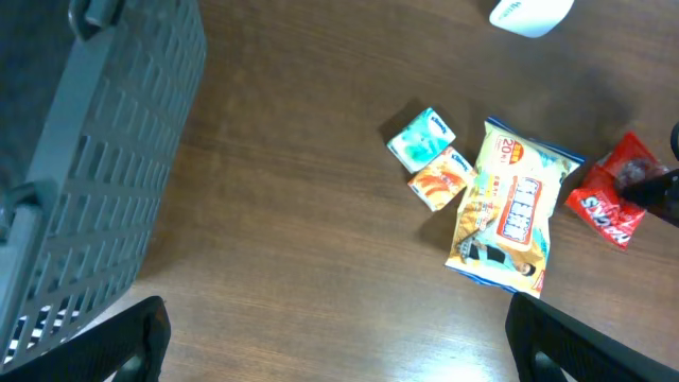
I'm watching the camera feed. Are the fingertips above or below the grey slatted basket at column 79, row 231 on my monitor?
below
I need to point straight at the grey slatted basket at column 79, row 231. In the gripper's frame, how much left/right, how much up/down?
left: 6.7 inches; down: 2.0 inches
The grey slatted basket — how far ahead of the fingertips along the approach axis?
4.6 inches
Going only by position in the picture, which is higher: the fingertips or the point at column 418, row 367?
the fingertips
